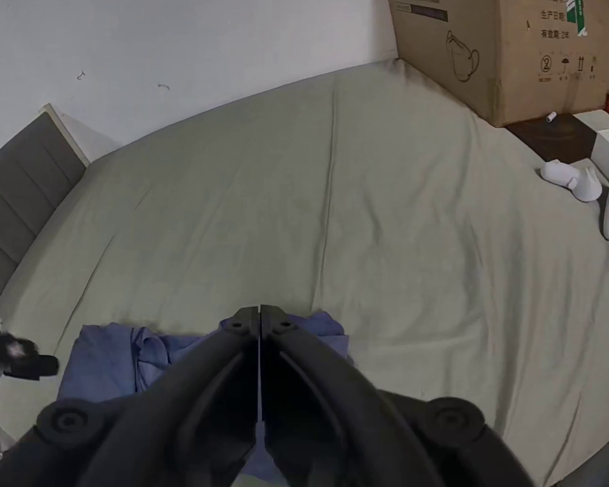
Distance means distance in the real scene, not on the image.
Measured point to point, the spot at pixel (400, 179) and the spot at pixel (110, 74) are 111.6 centimetres apart.
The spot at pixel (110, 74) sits 74.2 centimetres from the camera.
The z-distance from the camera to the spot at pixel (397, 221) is 39.4 centimetres.
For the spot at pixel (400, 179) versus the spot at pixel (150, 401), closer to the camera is the spot at pixel (150, 401).
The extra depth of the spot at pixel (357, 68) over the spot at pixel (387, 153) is 35.1 centimetres.
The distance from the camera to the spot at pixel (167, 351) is 32.6 centimetres.
